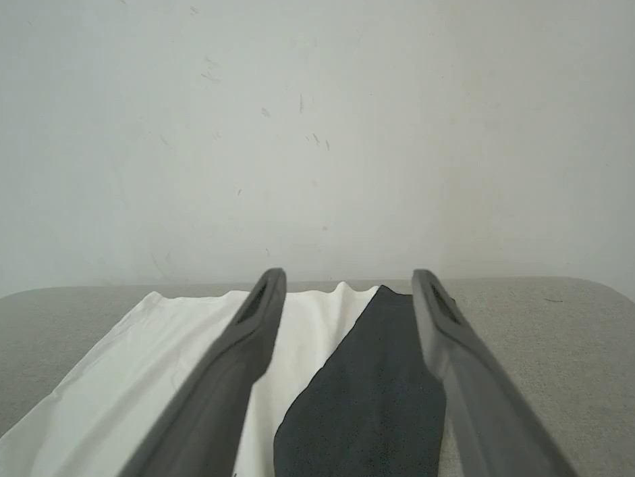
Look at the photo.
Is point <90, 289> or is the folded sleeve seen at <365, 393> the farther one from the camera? Point <90, 289>
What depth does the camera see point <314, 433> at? Approximately 26.5 cm
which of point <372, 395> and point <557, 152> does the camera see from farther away Point <557, 152>
